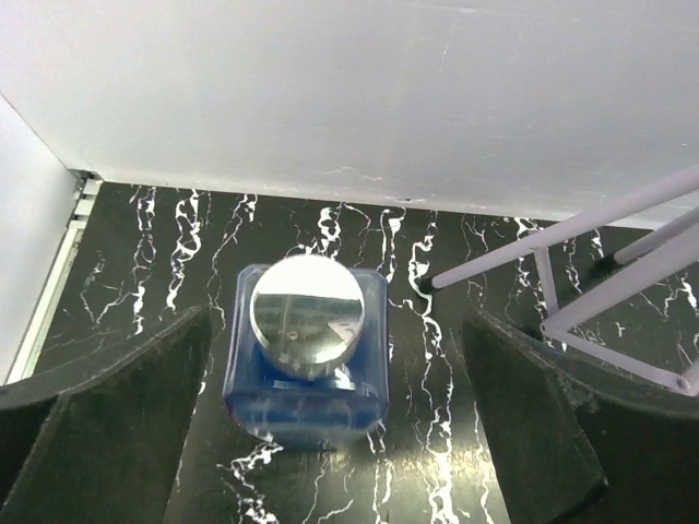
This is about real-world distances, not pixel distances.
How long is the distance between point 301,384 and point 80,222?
1.510 feet

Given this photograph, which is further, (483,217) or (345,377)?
(483,217)

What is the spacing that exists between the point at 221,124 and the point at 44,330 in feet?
0.894

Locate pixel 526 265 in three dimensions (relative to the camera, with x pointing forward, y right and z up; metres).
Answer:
(0.484, 0.211, 0.000)

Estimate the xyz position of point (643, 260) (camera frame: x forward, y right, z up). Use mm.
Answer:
(301, 215, 4)

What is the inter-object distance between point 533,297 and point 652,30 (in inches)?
10.30

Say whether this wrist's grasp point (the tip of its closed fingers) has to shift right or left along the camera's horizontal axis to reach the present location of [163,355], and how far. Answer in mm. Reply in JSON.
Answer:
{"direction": "left", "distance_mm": 44}

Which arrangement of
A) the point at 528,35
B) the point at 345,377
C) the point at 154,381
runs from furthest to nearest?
1. the point at 528,35
2. the point at 345,377
3. the point at 154,381

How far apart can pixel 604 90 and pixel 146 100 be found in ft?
1.350

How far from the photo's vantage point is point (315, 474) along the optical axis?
1.256ft

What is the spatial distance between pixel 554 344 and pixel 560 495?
40.6 cm

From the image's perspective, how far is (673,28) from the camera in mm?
309

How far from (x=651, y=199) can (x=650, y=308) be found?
11.47 inches

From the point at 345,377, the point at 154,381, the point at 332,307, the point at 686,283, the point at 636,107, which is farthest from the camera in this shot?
the point at 686,283

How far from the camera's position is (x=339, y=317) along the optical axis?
0.405 ft

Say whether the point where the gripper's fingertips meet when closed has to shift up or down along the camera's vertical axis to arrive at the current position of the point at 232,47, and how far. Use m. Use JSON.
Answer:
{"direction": "up", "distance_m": 0.197}

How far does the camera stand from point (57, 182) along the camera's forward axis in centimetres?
50.0

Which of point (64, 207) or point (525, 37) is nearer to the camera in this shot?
point (525, 37)

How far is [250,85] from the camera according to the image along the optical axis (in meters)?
0.382

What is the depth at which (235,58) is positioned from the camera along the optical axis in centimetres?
35.7

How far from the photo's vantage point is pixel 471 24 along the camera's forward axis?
31.6cm

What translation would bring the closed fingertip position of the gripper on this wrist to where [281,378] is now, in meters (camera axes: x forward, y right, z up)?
(-0.005, -0.018, -0.020)

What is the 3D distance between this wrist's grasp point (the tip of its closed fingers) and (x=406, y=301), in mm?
318

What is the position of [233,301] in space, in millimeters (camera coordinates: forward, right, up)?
(448, -113, -38)

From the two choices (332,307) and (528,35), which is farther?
(528,35)

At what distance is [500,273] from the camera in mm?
478

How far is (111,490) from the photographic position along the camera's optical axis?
0.085 meters
